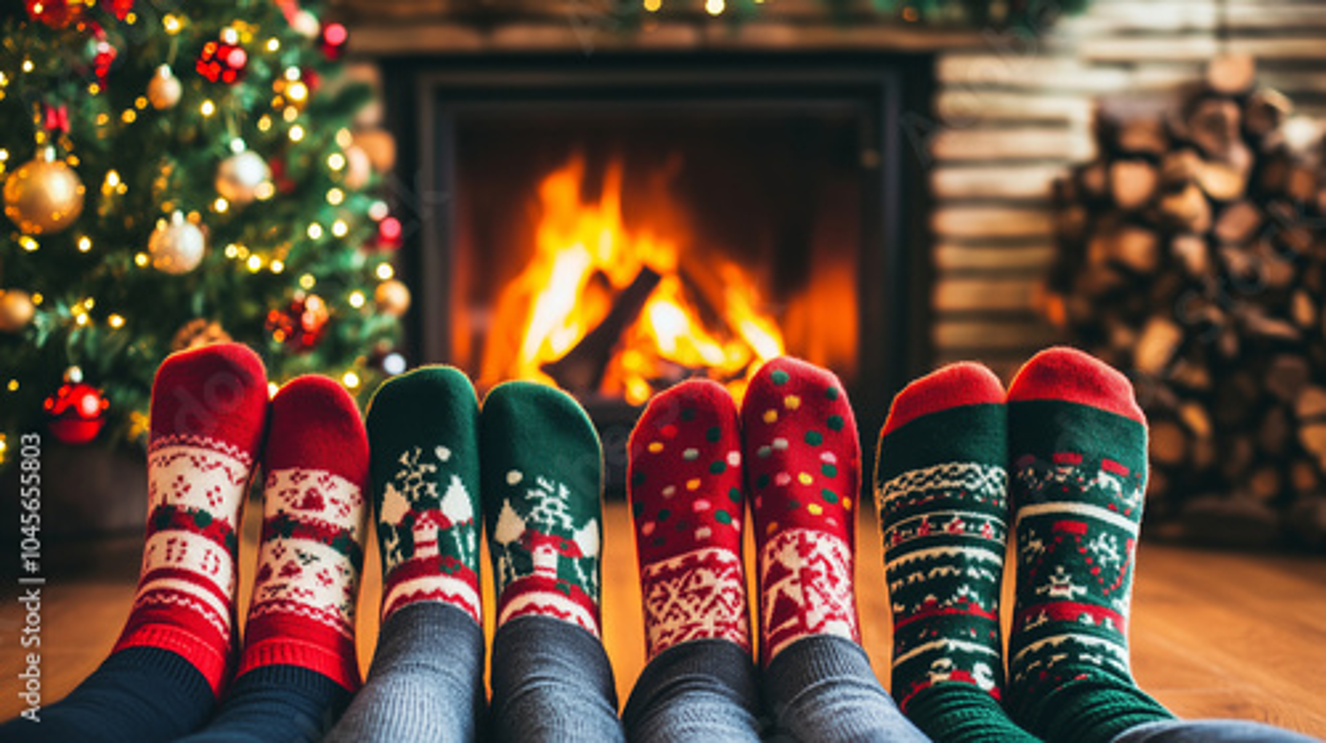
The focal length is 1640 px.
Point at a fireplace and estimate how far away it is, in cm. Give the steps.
Location: (661, 221)
Edge pixels: (401, 205), (921, 232)
Span in pixels = √((921 - 401)² + (232 - 205)²) = 521 px
Physical span ≈ 74.9 cm
Depth = focal length · physical span / span in pixels = 1640 · 74.9 / 521 = 235.8 cm
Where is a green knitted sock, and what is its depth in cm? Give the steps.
Location: (428, 489)
Edge pixels: (425, 367), (430, 601)
Span in pixels = √((430 - 425)² + (601 - 367)²) = 234 px
Physical span ≈ 19.5 cm
Depth = focal length · physical span / span in pixels = 1640 · 19.5 / 234 = 136.7 cm
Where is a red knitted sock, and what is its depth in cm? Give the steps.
Location: (197, 502)
Edge pixels: (179, 654), (216, 346)
Span in pixels = √((216 - 179)² + (654 - 346)²) = 310 px
Physical span ≈ 24.8 cm
Depth = focal length · physical span / span in pixels = 1640 · 24.8 / 310 = 131.2 cm
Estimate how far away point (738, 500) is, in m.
1.41
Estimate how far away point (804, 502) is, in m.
1.37
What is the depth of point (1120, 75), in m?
2.31
